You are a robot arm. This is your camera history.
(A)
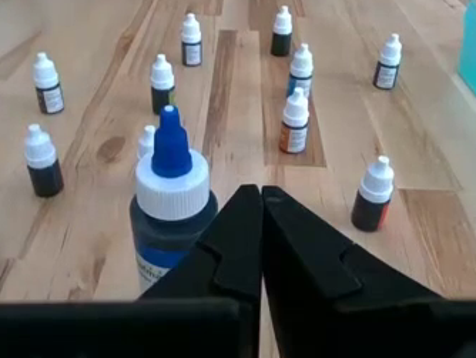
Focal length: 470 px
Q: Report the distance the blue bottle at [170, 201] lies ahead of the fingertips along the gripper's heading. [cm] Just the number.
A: 5.0
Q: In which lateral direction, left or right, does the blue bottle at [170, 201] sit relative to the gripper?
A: left
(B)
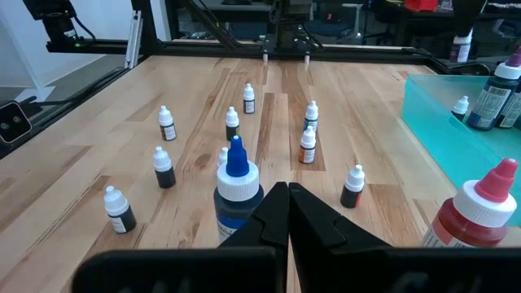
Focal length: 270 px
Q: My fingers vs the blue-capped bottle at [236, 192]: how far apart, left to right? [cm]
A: 2.8 to the left
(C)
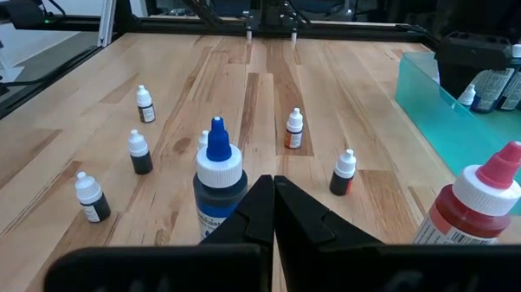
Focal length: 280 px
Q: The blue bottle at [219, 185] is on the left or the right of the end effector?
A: left
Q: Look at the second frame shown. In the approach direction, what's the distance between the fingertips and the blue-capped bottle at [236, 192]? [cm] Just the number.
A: 5.0
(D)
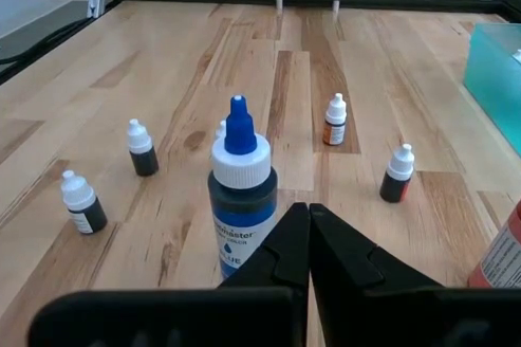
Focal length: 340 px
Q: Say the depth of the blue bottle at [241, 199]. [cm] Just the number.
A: 15.8
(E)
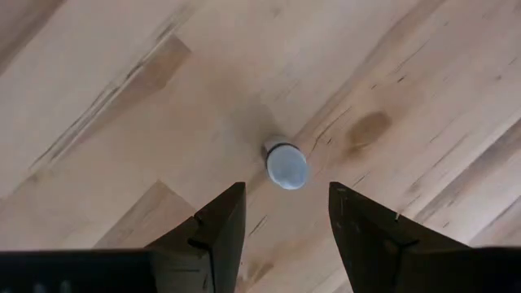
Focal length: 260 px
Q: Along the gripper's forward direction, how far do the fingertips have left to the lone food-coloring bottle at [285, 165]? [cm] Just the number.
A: 1.1
